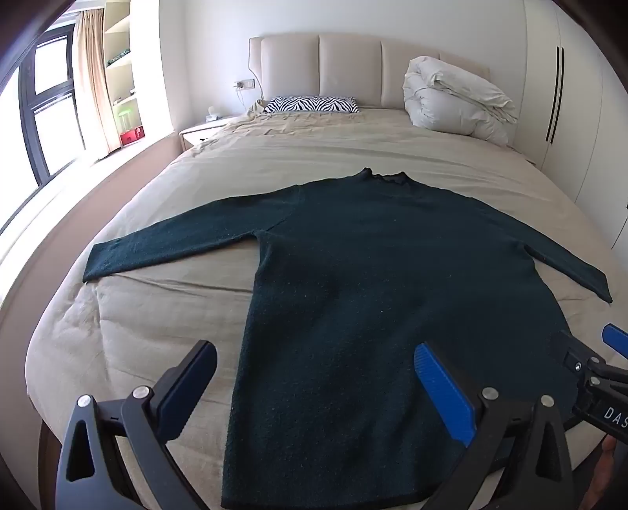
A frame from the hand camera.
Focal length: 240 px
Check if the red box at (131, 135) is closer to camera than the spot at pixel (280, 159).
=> no
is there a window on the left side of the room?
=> Yes, on the left
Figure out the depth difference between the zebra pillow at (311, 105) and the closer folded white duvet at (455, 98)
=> 44.3 cm
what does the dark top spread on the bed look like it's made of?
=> Knitted fabric
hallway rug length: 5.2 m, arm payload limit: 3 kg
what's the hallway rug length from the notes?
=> The hallway rug is listed as 5.2 m long.
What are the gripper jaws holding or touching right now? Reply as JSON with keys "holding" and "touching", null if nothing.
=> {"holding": null, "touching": null}
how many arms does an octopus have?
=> Eight
